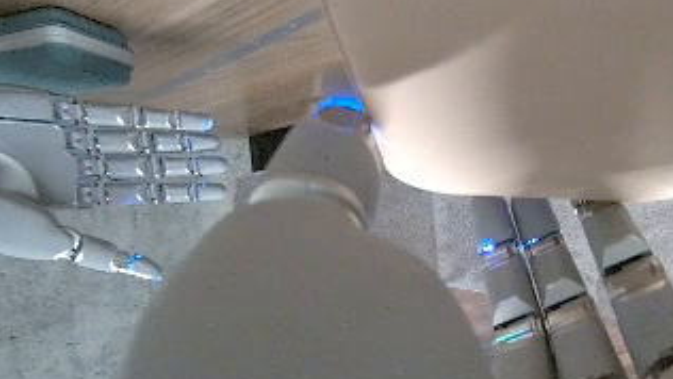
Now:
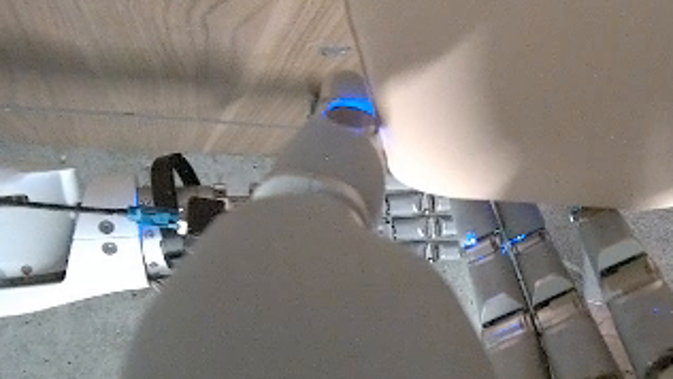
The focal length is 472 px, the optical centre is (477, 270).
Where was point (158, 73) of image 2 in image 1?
out of view
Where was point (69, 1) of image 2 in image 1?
out of view
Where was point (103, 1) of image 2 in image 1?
out of view
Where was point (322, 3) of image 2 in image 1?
out of view
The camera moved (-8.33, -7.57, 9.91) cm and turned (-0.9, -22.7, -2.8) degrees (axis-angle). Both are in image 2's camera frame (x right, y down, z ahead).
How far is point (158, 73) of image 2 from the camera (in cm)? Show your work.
In image 1: out of view, so can't triangulate
Depth by eye: about 35.9 cm
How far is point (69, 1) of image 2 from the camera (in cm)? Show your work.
In image 1: out of view, so can't triangulate
Depth by eye: about 24.9 cm
